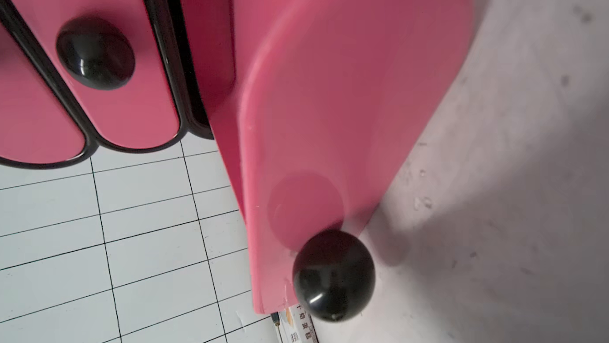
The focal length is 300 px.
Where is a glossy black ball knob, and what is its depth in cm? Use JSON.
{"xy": [94, 48], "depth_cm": 13.7}
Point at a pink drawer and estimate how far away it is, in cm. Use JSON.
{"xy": [14, 124], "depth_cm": 17.3}
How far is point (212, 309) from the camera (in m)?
0.583
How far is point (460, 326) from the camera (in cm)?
9.1
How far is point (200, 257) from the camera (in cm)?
60.2
